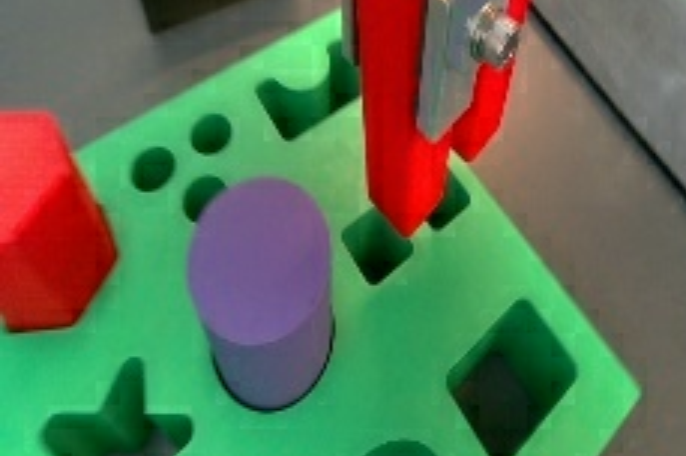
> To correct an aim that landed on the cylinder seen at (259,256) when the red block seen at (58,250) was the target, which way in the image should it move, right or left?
left
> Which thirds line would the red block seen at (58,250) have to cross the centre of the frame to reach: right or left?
right
